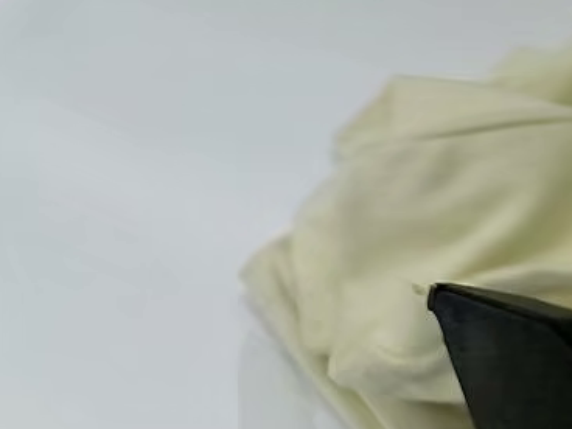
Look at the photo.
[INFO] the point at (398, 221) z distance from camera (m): 0.140
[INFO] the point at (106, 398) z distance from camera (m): 0.186
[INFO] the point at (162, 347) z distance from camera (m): 0.196
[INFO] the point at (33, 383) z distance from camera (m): 0.198
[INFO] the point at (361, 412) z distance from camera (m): 0.159
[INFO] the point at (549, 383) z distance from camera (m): 0.068
